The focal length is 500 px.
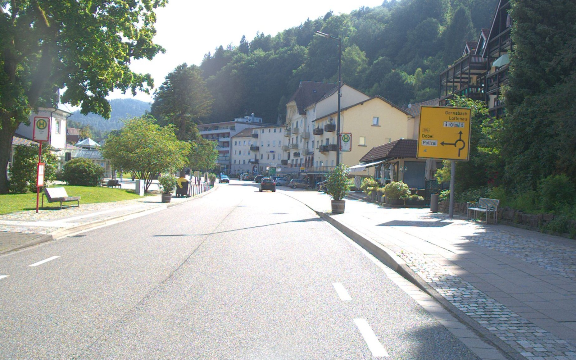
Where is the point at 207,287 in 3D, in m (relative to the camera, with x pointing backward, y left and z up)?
(-7.14, 1.14, -1.45)

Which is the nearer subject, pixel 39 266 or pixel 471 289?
pixel 471 289

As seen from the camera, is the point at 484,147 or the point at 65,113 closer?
the point at 484,147

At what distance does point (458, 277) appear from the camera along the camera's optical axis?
24.8 feet

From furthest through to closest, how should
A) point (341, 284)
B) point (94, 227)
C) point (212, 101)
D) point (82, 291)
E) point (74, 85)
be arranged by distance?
point (212, 101) → point (74, 85) → point (94, 227) → point (341, 284) → point (82, 291)

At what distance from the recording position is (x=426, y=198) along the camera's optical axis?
92.6 ft

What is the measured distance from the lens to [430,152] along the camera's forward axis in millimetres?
19806

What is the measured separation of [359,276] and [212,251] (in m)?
3.95

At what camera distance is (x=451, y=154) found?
19.7m

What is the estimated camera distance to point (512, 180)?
20269 millimetres

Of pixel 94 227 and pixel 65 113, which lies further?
pixel 65 113

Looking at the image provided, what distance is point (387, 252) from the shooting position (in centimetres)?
966

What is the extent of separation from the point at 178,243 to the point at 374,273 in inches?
211

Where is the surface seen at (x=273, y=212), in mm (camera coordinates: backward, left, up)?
(-22912, 657, -1410)

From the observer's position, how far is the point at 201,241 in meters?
12.3

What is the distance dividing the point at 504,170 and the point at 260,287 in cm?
1637

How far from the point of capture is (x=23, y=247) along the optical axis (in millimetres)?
10698

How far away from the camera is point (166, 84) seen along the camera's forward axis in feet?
241

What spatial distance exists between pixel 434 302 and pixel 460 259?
8.84ft

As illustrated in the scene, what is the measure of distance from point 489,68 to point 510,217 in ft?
108

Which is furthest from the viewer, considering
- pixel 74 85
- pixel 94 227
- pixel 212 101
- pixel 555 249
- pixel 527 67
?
pixel 212 101

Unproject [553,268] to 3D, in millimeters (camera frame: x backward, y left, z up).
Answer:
(-8319, -4432, -1407)

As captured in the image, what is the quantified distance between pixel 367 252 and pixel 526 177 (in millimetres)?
10670
